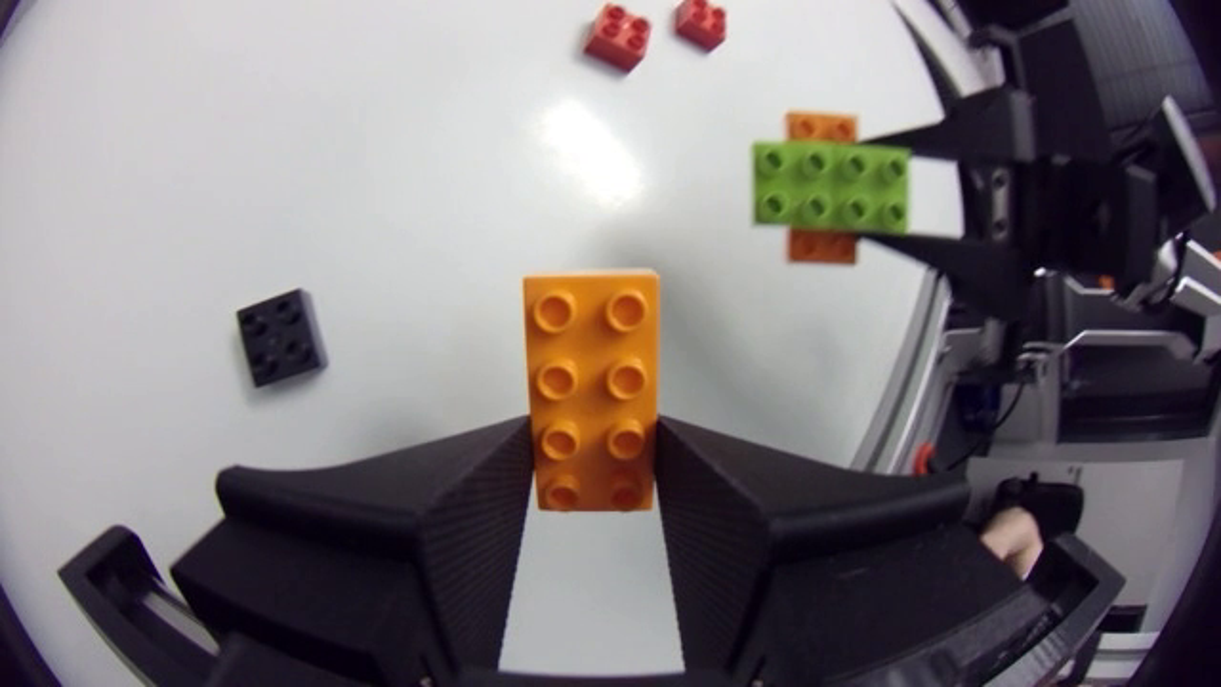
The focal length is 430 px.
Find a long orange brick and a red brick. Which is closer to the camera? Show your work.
Long orange brick: at (594, 382), depth ≈ 10.2 cm
Red brick: at (619, 35), depth ≈ 20.9 cm
Comparison: 10.2 < 20.9
Closer to the camera: long orange brick
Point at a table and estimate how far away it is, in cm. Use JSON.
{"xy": [382, 172], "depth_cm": 17.3}
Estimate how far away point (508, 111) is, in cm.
19.9
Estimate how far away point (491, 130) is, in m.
0.195
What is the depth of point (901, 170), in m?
0.122
